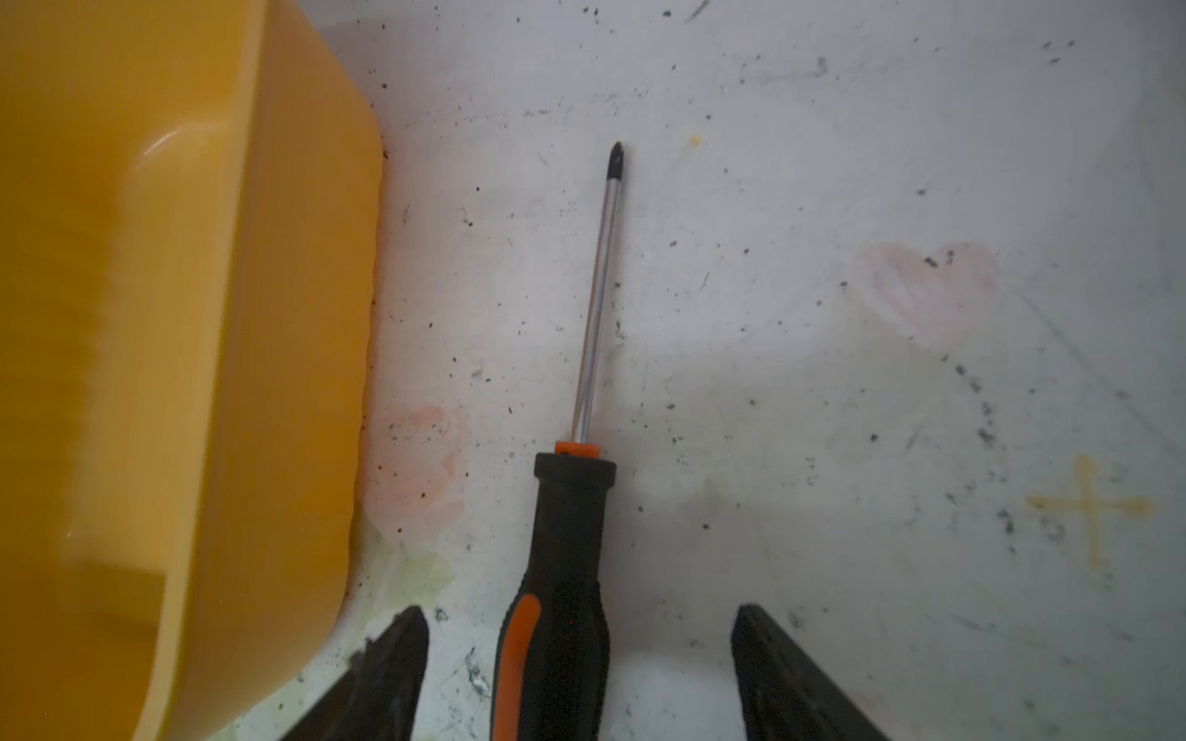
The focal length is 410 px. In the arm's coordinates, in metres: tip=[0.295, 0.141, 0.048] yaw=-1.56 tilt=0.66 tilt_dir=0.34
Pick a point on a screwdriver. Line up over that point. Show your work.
Screwdriver: pixel (563, 578)
Going straight down, the gripper lands at: (594, 597)
Error right in the image ≈ -0.007 m
Error up in the image ≈ 0.005 m
Image right, in the arm's axes = (cos(yaw), sin(yaw)) = (cos(-1.56), sin(-1.56)) = (0.011, -1.000)
Image up, in the arm's axes = (-sin(yaw), cos(yaw)) = (1.000, 0.011)
Move = error right * image right + error up * image up = -0.007 * (0.011, -1.000) + 0.005 * (1.000, 0.011) = (0.005, 0.007) m
New position = tip + move = (0.295, 0.141) + (0.005, 0.007) = (0.300, 0.148) m
Length of the move = sqrt(0.005^2 + 0.007^2) = 0.009 m
Lined up to begin with (within 0.02 m)? 0.009 < 0.02, so yes
